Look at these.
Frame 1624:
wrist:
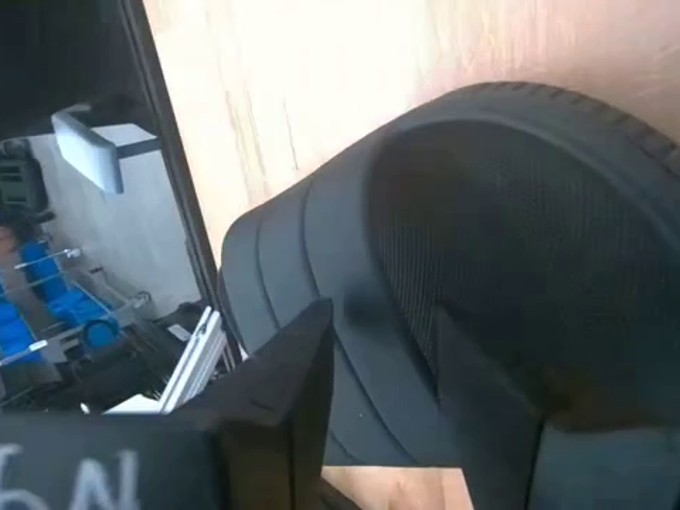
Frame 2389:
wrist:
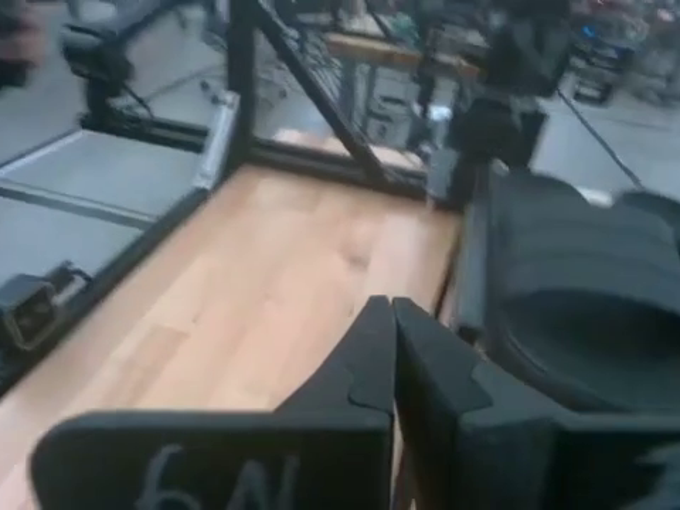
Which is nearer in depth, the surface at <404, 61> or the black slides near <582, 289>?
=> the black slides near <582, 289>
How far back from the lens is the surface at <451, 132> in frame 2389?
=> approximately 25.3 inches
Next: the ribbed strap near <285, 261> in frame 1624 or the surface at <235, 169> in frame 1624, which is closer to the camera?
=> the ribbed strap near <285, 261> in frame 1624
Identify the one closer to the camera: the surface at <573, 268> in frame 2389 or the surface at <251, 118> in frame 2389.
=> the surface at <573, 268> in frame 2389
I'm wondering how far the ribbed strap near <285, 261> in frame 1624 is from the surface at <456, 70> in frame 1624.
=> approximately 2.9 inches
